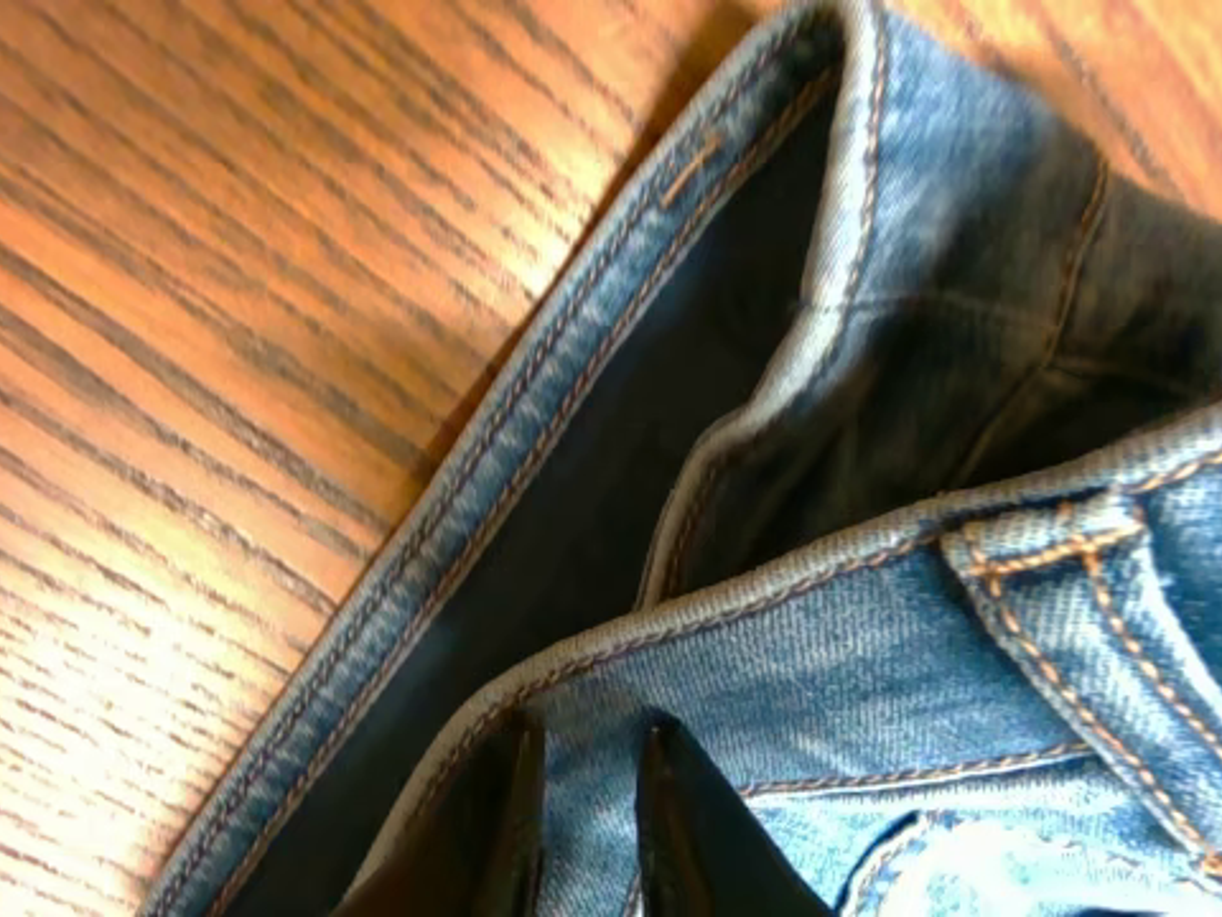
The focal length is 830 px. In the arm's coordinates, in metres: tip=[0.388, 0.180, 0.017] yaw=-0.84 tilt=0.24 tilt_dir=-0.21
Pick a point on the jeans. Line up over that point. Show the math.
Jeans: pixel (866, 278)
Going straight down, the gripper lands at: (584, 743)
Offset right in the image ≈ 0.026 m
Offset up in the image ≈ 0.053 m
Image right, in the arm's axes = (cos(yaw), sin(yaw)) = (cos(-0.84), sin(-0.84)) = (0.667, -0.745)
Image up, in the arm's axes = (-sin(yaw), cos(yaw)) = (0.745, 0.667)
Move = offset right × image right + offset up × image up = 0.026 × (0.667, -0.745) + 0.053 × (0.745, 0.667) = (0.057, 0.016) m
Target = tip + move = (0.388, 0.180) + (0.057, 0.016) = (0.445, 0.196) m
Distance to move = √(0.057² + 0.016²) = 0.059 m
Lined up to begin with (within 0.02 m)? 0.059 ≥ 0.02, so no
